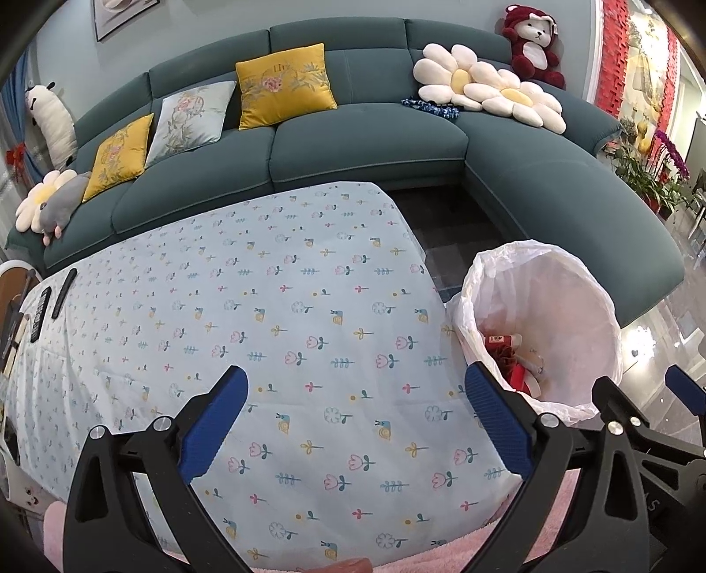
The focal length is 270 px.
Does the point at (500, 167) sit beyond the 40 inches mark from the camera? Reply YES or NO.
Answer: NO
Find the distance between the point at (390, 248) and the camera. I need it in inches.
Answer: The depth is 14.9 inches.
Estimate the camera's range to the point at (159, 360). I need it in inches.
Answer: Approximately 11.1 inches.
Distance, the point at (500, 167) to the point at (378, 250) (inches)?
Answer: Close to 23.5 inches.
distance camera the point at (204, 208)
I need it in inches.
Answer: Its depth is about 31.5 inches.
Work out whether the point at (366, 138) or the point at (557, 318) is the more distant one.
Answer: The point at (366, 138) is the farther one.
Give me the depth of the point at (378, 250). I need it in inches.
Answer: The camera is 14.8 inches from the point at (378, 250).
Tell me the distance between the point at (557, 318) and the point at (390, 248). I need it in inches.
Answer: Close to 12.1 inches.
